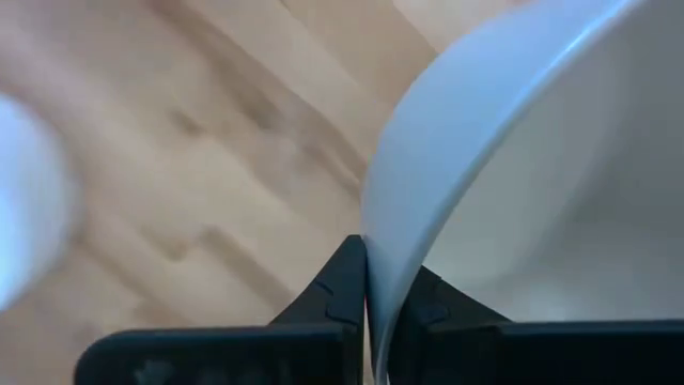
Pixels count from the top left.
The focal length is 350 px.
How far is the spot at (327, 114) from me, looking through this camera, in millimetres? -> Roughly 215 millimetres.
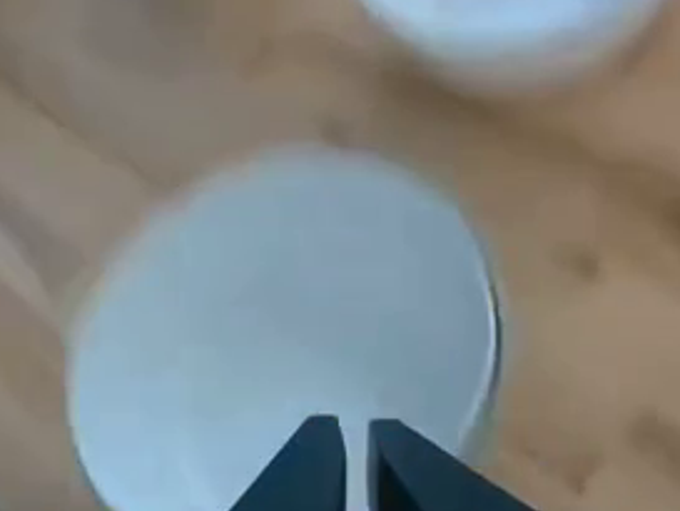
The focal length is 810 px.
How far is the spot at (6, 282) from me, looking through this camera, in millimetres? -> Roughly 461 millimetres.
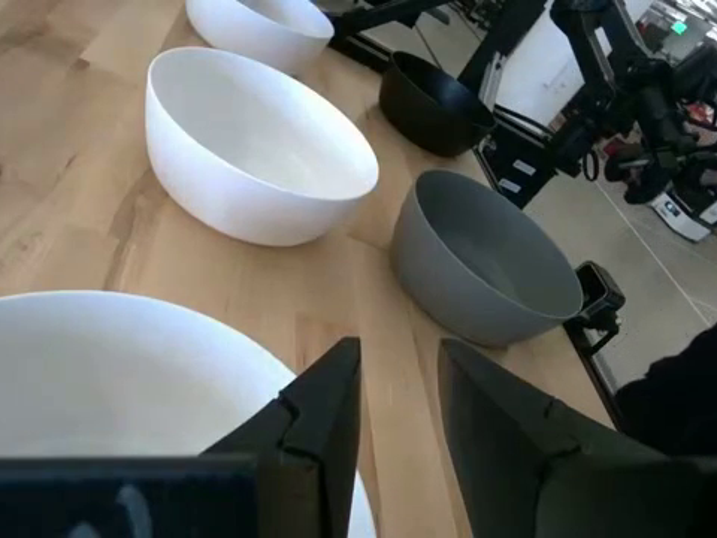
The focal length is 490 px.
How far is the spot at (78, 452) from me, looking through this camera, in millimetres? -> Roughly 174 millimetres.
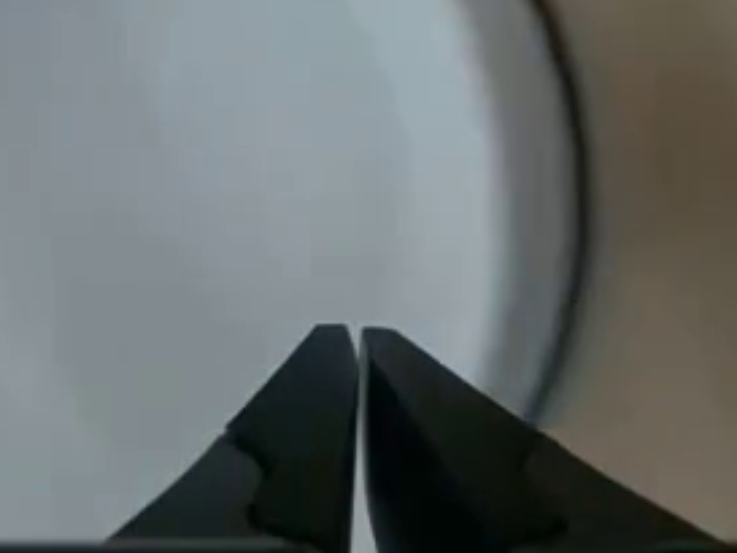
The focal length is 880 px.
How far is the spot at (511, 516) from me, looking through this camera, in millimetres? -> Roughly 64 millimetres.
